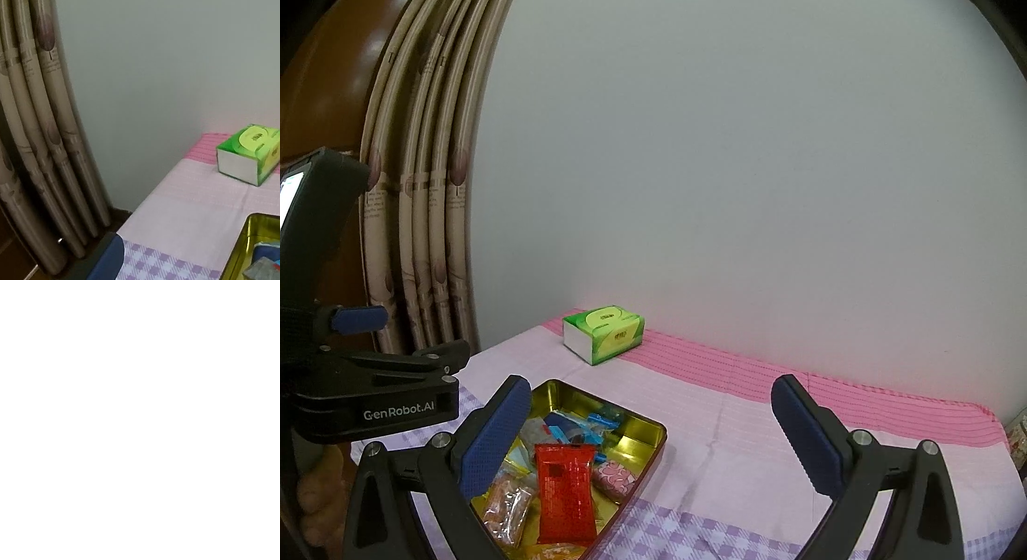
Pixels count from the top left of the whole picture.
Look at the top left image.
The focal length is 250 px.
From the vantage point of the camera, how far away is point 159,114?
2.399ft

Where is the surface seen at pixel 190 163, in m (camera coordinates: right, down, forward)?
(0.110, 0.052, 0.531)

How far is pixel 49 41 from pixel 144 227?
739 mm

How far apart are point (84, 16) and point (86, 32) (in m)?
0.06

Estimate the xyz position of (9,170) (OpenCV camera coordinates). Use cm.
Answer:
(-46.0, 8.8, 76.6)

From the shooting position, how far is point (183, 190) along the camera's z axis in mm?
455

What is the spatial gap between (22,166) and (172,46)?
0.64 m

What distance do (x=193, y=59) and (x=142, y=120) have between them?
0.883 feet

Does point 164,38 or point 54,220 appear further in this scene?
point 54,220

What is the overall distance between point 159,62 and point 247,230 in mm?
500

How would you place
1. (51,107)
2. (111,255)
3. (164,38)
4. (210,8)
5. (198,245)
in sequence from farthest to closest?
(51,107) → (164,38) → (210,8) → (198,245) → (111,255)

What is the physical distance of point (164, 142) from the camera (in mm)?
769

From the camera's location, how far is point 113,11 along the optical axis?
2.183 feet

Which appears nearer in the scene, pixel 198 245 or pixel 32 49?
pixel 198 245

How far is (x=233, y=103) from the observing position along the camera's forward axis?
1.884 feet

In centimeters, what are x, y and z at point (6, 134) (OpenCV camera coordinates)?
(-46.9, -3.2, 76.8)

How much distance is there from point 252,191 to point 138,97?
46.3cm

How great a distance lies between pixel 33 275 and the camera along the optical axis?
3.144ft

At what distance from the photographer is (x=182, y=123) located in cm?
69.7

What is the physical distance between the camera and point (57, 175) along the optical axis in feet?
3.05

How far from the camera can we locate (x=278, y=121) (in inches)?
20.45

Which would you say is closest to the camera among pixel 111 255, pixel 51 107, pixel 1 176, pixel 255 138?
pixel 111 255

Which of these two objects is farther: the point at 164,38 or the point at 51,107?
the point at 51,107
